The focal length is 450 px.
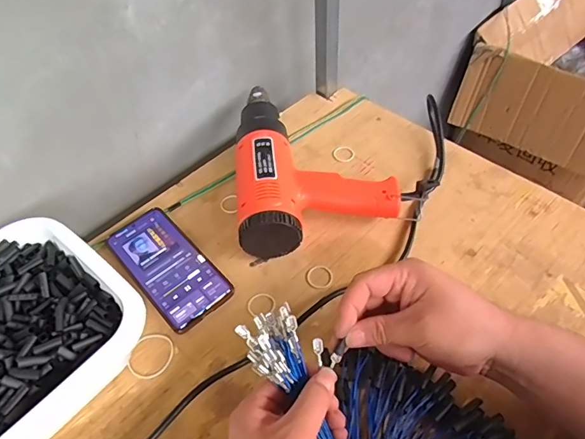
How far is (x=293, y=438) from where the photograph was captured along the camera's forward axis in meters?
0.312

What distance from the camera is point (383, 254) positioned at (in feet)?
1.703

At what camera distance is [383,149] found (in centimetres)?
63.6

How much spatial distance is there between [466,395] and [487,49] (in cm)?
107.8

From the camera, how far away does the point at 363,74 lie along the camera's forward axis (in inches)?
37.04

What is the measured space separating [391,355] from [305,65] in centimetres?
54.9

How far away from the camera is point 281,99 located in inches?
30.69

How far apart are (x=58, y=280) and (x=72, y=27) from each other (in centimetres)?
26.8

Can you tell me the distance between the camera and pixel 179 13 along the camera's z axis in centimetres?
56.5

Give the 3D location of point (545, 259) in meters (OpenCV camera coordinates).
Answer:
(0.283, 0.045, 0.504)

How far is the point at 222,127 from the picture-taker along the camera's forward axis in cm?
71.8

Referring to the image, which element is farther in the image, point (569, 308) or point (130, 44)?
point (130, 44)

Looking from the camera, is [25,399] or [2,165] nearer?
[25,399]

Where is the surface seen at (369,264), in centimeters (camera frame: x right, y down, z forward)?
(8.7, 5.1, 51.2)

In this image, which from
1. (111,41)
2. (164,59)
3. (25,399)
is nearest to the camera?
(25,399)

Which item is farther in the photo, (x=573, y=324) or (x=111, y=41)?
(x=111, y=41)

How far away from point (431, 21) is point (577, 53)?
73.3 centimetres

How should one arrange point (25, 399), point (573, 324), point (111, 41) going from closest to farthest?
point (25, 399), point (573, 324), point (111, 41)

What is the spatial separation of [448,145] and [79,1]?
482 mm

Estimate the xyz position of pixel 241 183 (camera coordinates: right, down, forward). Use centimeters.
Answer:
(-5.9, -4.2, 52.7)

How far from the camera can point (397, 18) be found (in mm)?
949

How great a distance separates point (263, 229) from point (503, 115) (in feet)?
3.334

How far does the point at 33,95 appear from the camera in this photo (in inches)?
19.08
